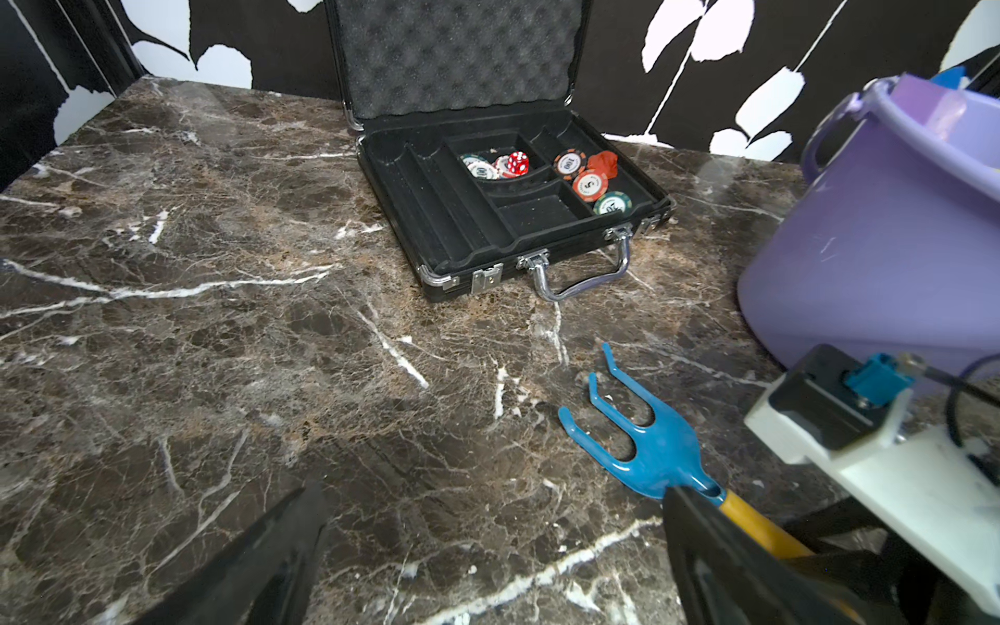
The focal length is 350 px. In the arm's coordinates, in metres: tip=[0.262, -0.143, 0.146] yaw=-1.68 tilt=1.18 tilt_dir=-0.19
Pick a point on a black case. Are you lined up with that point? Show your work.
Black case: pixel (456, 74)
Going straight down, the gripper lands at: (448, 560)
Offset right in the picture ≈ -0.029 m (as if seen from straight overhead; perspective puts the point's pixel right of the landing spot)
Offset up in the picture ≈ 0.411 m
Picture right, in the arm's axes = (cos(yaw), sin(yaw)) = (cos(-1.68), sin(-1.68)) = (-0.109, -0.994)
Picture up, in the arm's axes = (-sin(yaw), cos(yaw)) = (0.994, -0.109)
Move = offset right * picture right + offset up * picture up = -0.029 * (-0.109, -0.994) + 0.411 * (0.994, -0.109) = (0.412, -0.016) m
New position = tip + move = (0.262, -0.143) + (0.412, -0.016) = (0.674, -0.159) m
Length of the move = sqrt(0.412^2 + (-0.016)^2) = 0.412 m
Lined up (within 0.02 m)? 0.412 >= 0.02, so no
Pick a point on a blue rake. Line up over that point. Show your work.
Blue rake: pixel (664, 465)
Going straight down, the gripper lands at: (448, 560)
Offset right in the picture ≈ 0.144 m
Offset up in the picture ≈ 0.052 m
Picture right, in the arm's axes = (cos(yaw), sin(yaw)) = (cos(-1.68), sin(-1.68)) = (-0.109, -0.994)
Picture up, in the arm's axes = (-sin(yaw), cos(yaw)) = (0.994, -0.109)
Move = offset right * picture right + offset up * picture up = 0.144 * (-0.109, -0.994) + 0.052 * (0.994, -0.109) = (0.036, -0.149) m
New position = tip + move = (0.262, -0.143) + (0.036, -0.149) = (0.298, -0.292) m
Length of the move = sqrt(0.036^2 + (-0.149)^2) = 0.153 m
Lined up to begin with (within 0.02 m)? 0.153 >= 0.02, so no
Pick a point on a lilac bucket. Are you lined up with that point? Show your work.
Lilac bucket: pixel (873, 274)
Going straight down, the gripper lands at: (448, 560)
Offset right in the picture ≈ 0.267 m
Offset up in the picture ≈ 0.143 m
Picture right, in the arm's axes = (cos(yaw), sin(yaw)) = (cos(-1.68), sin(-1.68)) = (-0.109, -0.994)
Picture up, in the arm's axes = (-sin(yaw), cos(yaw)) = (0.994, -0.109)
Move = offset right * picture right + offset up * picture up = 0.267 * (-0.109, -0.994) + 0.143 * (0.994, -0.109) = (0.113, -0.281) m
New position = tip + move = (0.262, -0.143) + (0.113, -0.281) = (0.375, -0.424) m
Length of the move = sqrt(0.113^2 + (-0.281)^2) = 0.303 m
Lined up (within 0.02 m)? 0.303 >= 0.02, so no
